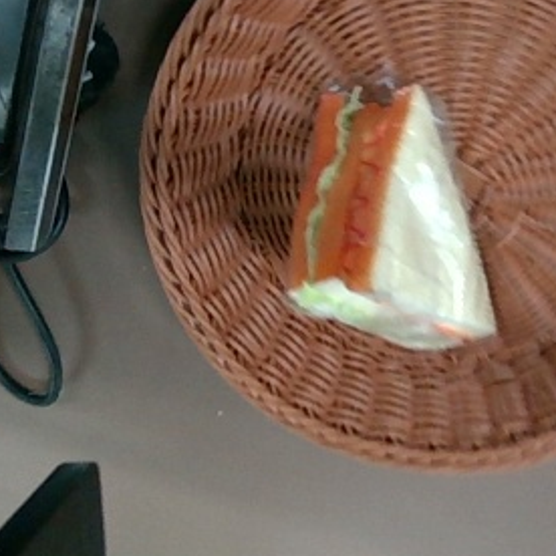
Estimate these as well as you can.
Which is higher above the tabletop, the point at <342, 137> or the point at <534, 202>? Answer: The point at <342, 137>
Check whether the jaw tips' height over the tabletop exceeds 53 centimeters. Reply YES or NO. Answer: NO
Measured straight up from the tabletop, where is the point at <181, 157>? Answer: 4.6 centimeters
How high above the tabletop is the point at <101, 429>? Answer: 0.0 centimeters
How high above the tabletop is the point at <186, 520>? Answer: 0.0 centimeters
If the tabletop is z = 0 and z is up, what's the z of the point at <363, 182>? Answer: 8.6 centimeters
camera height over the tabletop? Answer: 39.8 centimeters
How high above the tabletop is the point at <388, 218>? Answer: 10.9 centimeters
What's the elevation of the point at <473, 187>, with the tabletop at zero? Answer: 2.0 centimeters
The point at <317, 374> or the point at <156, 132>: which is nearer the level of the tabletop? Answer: The point at <317, 374>
